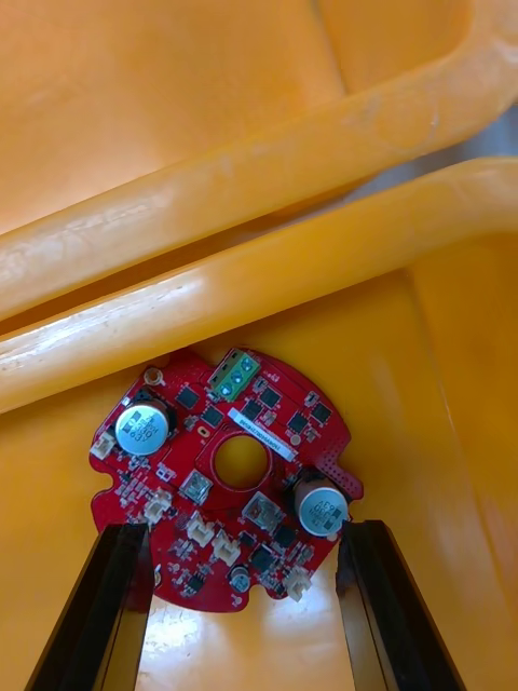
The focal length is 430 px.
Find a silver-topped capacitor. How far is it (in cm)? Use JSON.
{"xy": [321, 507], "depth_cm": 13.4}
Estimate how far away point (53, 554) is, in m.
0.16
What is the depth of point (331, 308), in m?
0.15
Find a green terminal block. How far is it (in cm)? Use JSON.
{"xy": [237, 370], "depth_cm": 13.4}
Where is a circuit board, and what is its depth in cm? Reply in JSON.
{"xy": [204, 541], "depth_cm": 14.3}
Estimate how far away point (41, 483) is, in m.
0.16
